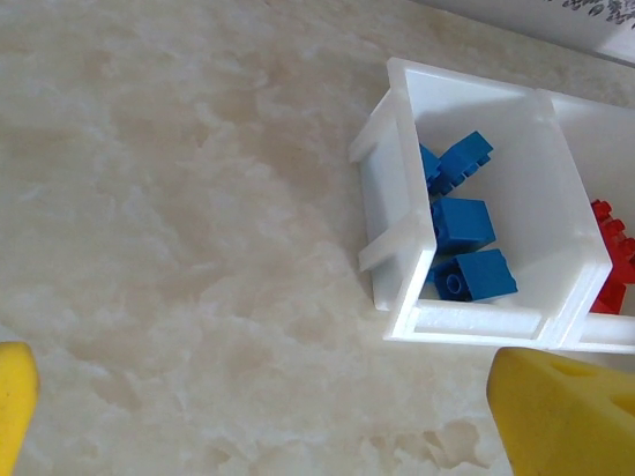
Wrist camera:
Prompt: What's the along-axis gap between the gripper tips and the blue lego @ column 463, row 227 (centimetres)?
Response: About 20.8 centimetres along the axis.

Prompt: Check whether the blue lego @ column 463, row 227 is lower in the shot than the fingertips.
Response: No.

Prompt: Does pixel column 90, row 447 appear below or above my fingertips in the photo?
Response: Pixel column 90, row 447 appears below the fingertips in the photo.

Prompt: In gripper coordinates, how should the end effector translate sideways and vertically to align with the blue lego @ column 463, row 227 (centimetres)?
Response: It's 14.0 centimetres right and 8.2 centimetres down.

